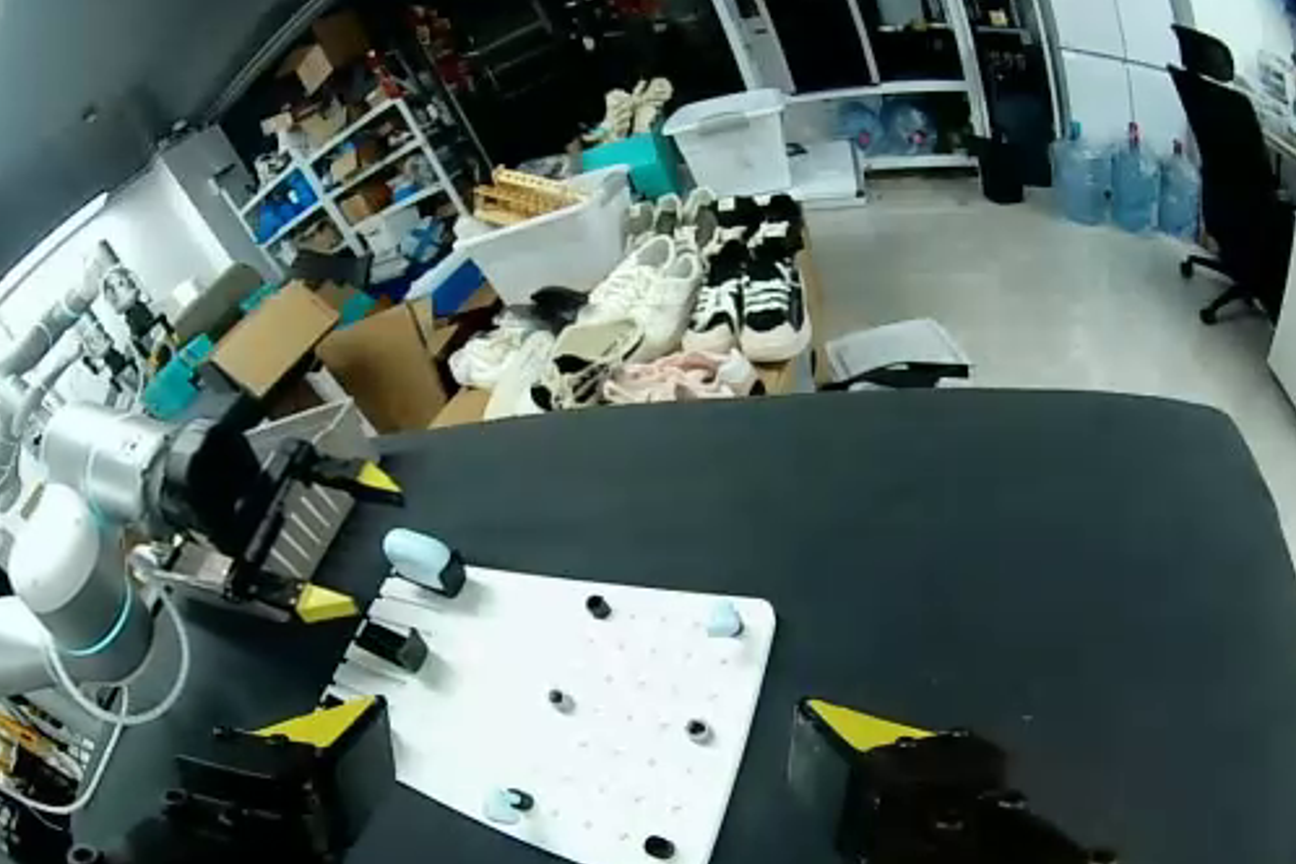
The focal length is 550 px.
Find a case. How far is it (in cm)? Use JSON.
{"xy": [422, 558], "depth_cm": 34.1}
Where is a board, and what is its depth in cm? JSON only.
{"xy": [610, 714], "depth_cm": 27.3}
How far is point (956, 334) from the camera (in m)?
1.41
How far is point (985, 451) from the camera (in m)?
0.29
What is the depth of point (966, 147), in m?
1.86
